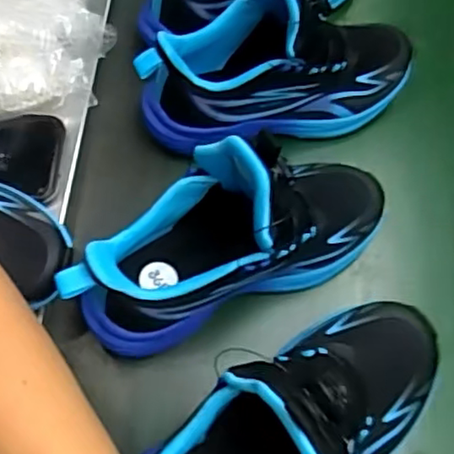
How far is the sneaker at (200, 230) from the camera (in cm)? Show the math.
Edges: (65, 299), (368, 172)
Physical size across the line of sight: about 22.3 cm
Apparent size = sqrt((368 - 65)^2 + (299 - 172)^2) = 329 px
Focal length: about 630 px
Distance = focal length * physical size / apparent size = 630 * 22.3 / 329 = 42.7 cm
